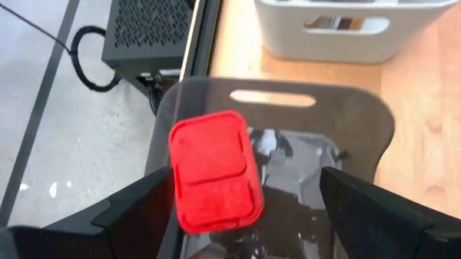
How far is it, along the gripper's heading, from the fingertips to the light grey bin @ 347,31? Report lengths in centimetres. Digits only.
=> 10.8
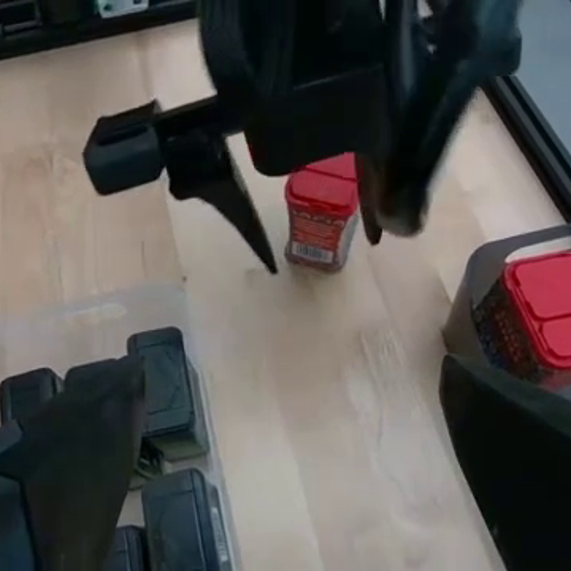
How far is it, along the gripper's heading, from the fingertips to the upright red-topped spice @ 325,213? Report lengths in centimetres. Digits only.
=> 23.0
